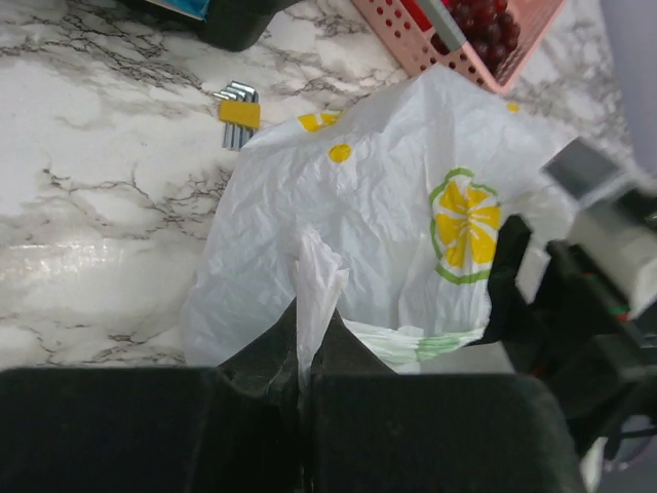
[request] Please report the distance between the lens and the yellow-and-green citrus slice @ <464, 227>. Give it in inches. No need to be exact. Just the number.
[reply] 8
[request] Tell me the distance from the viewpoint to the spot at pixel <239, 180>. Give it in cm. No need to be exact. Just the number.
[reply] 25
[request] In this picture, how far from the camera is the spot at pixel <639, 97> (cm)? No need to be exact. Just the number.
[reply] 71
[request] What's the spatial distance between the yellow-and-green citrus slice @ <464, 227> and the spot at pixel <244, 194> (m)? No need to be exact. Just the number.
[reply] 0.13
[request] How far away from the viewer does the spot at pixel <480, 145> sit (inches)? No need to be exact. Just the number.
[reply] 10
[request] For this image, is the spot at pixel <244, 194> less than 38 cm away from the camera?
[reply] Yes.
